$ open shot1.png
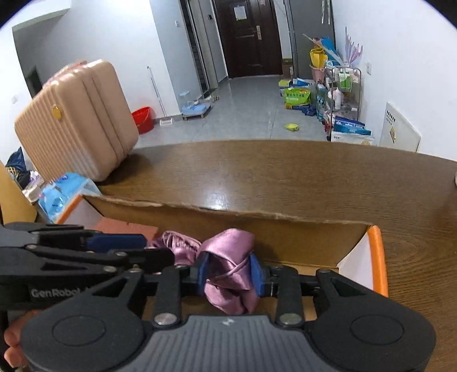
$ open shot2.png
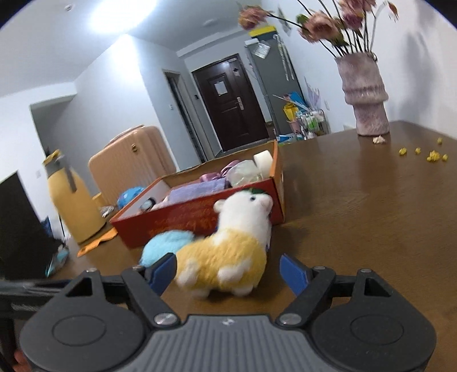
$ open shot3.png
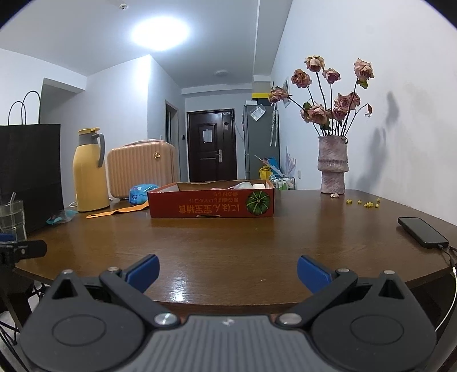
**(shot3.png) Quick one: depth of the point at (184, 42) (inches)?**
Looks like 95.8 inches.

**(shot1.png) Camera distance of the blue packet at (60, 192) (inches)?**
Maybe 10.7 inches.

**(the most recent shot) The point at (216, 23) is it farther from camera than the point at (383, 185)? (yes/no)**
Yes.

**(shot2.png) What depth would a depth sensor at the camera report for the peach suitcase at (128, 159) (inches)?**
The peach suitcase at (128, 159) sits about 25.7 inches away.

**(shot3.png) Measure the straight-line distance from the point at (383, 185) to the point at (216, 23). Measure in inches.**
It's about 108.7 inches.

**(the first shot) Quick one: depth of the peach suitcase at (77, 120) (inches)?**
The peach suitcase at (77, 120) sits about 10.5 inches away.

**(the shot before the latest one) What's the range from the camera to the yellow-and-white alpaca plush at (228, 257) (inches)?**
The camera is 7.3 inches from the yellow-and-white alpaca plush at (228, 257).

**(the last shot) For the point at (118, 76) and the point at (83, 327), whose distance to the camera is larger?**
My answer is the point at (118, 76).

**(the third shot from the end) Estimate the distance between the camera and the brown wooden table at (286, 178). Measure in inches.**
I'd estimate 11.3 inches.

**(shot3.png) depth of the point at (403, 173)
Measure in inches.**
22.1 inches from the camera.

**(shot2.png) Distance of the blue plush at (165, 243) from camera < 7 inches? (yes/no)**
No.

